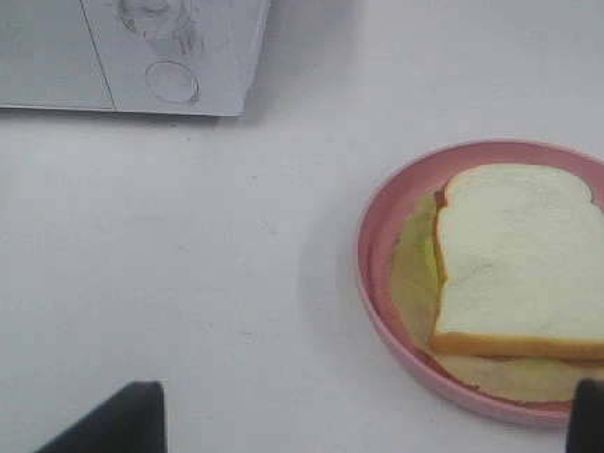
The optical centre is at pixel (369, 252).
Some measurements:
**Measured from the camera, what are the coordinates of the round button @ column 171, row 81 along x right, y down, z forward? Please use cm.**
(-13.9, -11.9, 49.5)

